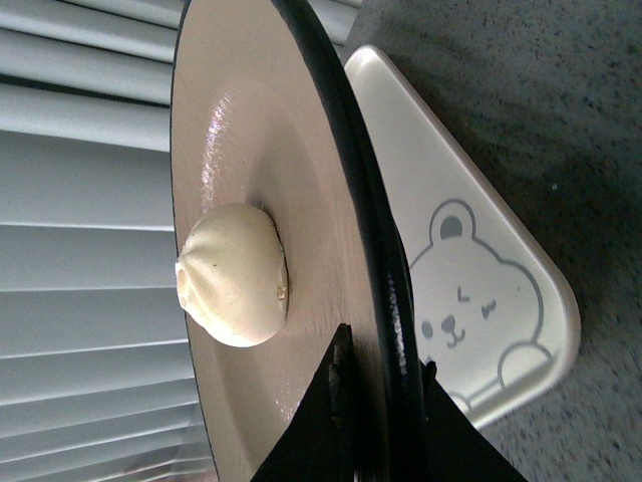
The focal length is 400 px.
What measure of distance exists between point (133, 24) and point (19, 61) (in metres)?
0.091

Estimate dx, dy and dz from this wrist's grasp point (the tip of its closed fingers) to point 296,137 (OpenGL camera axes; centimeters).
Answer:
(-1.6, 5.8, -3.1)

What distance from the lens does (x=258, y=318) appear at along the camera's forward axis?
15.3 centimetres

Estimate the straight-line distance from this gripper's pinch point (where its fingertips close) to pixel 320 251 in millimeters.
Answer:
39

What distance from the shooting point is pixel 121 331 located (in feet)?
2.013

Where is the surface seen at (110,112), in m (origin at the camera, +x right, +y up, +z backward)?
(-0.181, 0.114, -0.340)

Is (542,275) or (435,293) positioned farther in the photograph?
(435,293)

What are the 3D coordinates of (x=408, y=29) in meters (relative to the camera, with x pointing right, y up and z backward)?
(0.060, 0.148, -0.272)

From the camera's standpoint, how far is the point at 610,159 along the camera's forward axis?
0.154m

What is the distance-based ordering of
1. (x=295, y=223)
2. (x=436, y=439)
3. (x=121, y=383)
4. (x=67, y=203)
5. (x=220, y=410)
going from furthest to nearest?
(x=121, y=383) → (x=67, y=203) → (x=220, y=410) → (x=295, y=223) → (x=436, y=439)

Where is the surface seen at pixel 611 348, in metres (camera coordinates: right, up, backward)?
(0.110, -0.039, -0.150)

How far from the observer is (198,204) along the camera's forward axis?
237 mm

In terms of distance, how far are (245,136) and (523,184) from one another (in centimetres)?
13.1

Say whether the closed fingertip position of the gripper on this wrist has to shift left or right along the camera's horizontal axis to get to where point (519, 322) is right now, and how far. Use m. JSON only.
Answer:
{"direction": "right", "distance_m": 0.082}

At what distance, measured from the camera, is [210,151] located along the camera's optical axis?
0.681ft

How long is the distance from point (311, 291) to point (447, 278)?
0.367 ft

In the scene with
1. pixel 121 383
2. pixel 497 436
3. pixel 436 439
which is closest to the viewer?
pixel 436 439

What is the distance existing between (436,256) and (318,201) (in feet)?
0.427

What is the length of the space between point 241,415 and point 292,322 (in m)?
0.088

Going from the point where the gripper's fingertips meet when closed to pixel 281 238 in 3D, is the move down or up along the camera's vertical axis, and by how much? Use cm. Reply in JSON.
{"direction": "up", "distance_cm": 2.5}

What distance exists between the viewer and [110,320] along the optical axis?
0.600m

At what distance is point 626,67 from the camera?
151 mm

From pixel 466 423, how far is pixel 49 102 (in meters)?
0.386

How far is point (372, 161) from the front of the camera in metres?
0.064

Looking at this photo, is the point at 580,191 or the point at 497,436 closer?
the point at 580,191

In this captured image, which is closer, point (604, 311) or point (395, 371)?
point (395, 371)

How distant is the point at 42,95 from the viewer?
323 millimetres
